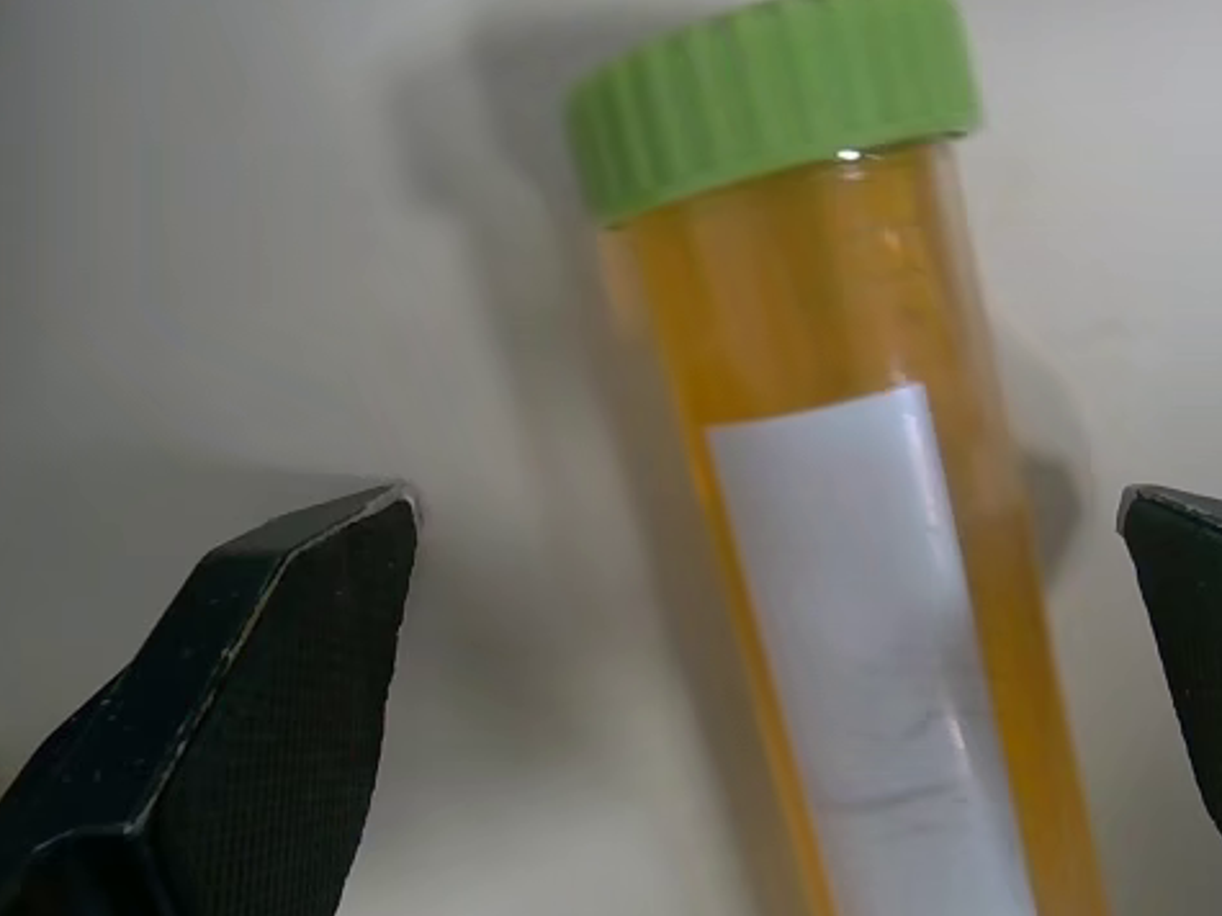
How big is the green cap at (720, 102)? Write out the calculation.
True size ≈ 3.3 cm
Edge pixels: (572, 141), (966, 40)
Size in the image = √((966 - 572)² + (141 - 40)²) = 407 px
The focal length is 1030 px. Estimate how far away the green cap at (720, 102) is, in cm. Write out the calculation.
Depth = focal length · true size / size in the image = 1030 · 3.3 / 407 = 8.4 cm
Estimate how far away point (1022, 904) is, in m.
0.089
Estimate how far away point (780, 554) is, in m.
0.086
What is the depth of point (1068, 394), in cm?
10.3
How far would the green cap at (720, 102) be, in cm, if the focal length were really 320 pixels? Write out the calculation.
Depth = focal length · true size / size in the image = 320 · 3.3 / 407 = 2.6 cm
